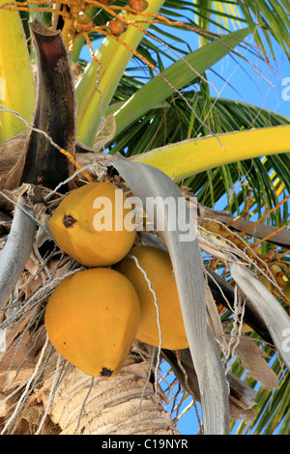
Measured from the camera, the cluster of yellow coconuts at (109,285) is 70 inches away.
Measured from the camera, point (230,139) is 103 inches away.
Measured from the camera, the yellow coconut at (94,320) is 69 inches away.
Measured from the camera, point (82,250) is 72 inches away.
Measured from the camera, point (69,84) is 83 inches away.
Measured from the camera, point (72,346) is 70 inches away.
